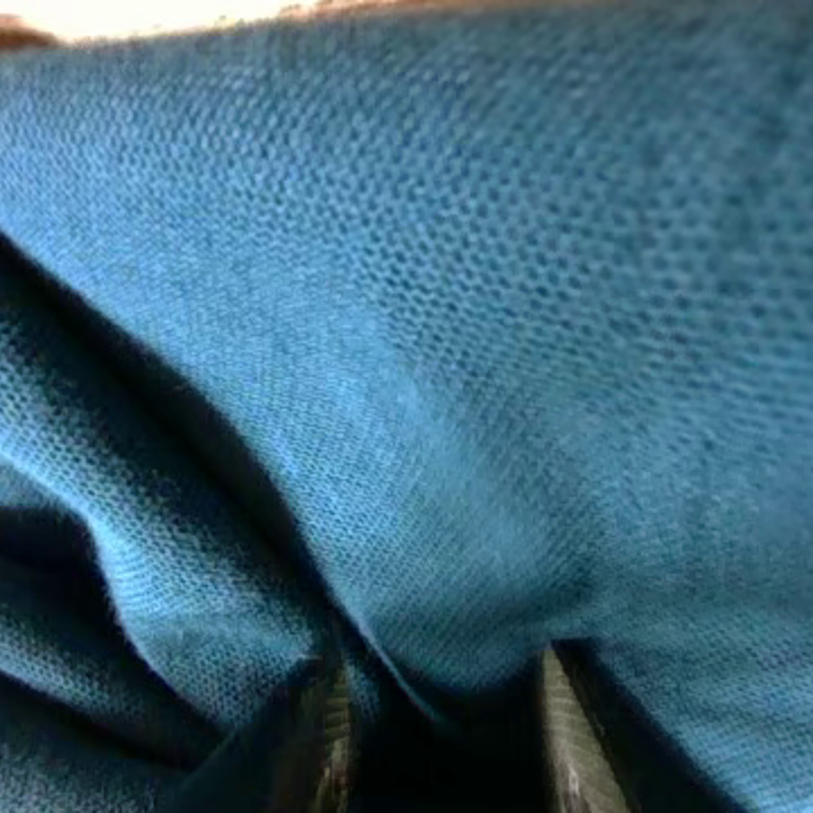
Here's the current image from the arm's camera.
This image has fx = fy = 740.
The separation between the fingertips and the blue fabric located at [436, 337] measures 5 cm.
